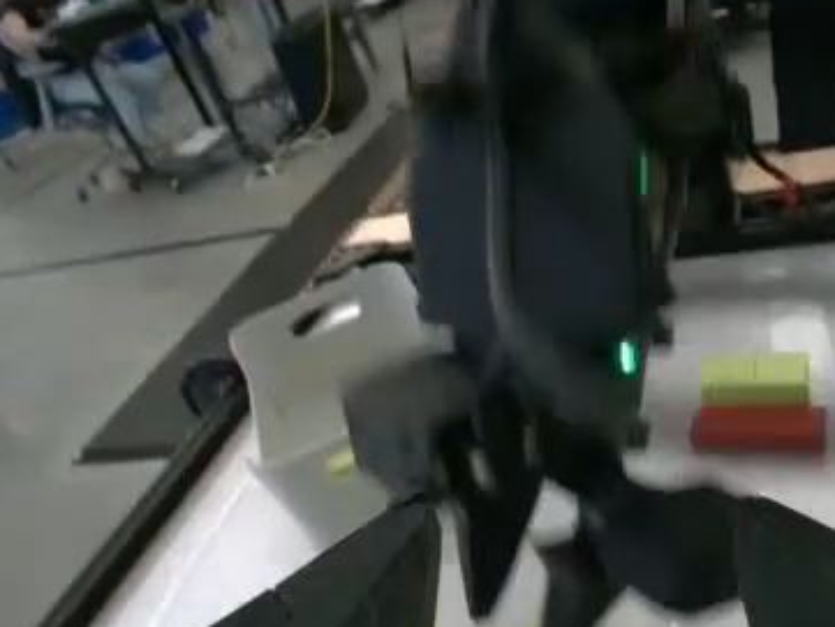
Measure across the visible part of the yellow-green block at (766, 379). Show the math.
Real span ≈ 5.8 cm
Edge pixels: (704, 379), (808, 379)
Apparent span = 808 - 704 = 104 px
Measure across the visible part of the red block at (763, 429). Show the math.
Real span ≈ 7.4 cm
Edge pixels: (690, 429), (824, 429)
Apparent span = 824 - 690 = 134 px
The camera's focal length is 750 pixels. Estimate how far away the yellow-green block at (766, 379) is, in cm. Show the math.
Depth = focal length · real span / apparent span = 750 · 5.8 / 104 = 41.8 cm
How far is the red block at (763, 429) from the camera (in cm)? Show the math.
Depth = focal length · real span / apparent span = 750 · 7.4 / 134 = 41.4 cm
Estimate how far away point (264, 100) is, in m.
4.55
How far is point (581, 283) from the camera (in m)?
0.17
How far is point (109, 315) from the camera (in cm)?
337.6
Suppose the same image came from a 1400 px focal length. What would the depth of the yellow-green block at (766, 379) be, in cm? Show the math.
Depth = focal length · real span / apparent span = 1400 · 5.8 / 104 = 78.1 cm
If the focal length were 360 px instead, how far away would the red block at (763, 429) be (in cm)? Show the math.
Depth = focal length · real span / apparent span = 360 · 7.4 / 134 = 19.9 cm
